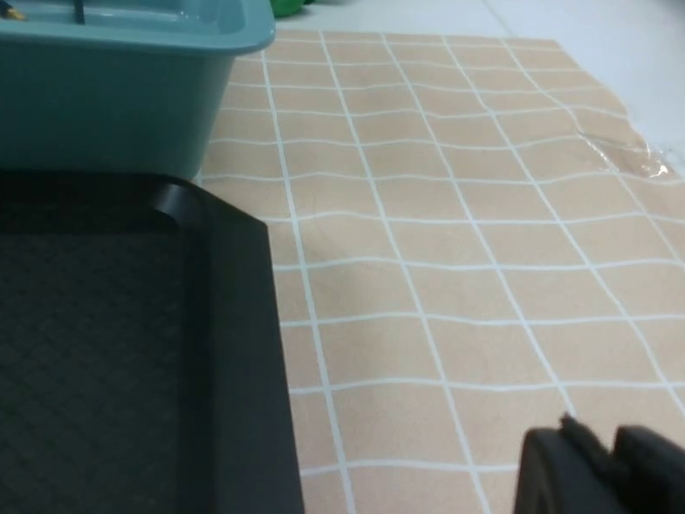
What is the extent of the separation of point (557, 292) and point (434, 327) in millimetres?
65

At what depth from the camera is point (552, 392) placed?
1.001ft

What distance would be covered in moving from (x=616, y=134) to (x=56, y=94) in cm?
32.1

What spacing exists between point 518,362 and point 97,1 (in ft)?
1.405

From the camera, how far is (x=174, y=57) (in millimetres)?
334

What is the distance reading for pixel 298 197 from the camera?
15.77 inches

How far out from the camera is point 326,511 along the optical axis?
254mm

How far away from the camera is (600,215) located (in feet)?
1.335

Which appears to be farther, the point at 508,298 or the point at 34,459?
the point at 508,298

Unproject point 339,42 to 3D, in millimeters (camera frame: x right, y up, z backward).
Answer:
(-3, 154, -564)

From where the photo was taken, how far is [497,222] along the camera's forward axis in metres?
0.396

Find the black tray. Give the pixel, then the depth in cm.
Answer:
[1, 345], 29.7 cm

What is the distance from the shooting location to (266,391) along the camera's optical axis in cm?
26.4

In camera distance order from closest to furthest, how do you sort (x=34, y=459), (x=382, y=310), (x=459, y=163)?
(x=34, y=459) → (x=382, y=310) → (x=459, y=163)

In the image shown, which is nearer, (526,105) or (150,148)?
(150,148)

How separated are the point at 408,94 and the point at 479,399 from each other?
0.852 ft

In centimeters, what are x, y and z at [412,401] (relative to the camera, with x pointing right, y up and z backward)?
(2.7, -5.5, -29.5)

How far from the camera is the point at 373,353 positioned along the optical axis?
31.4cm
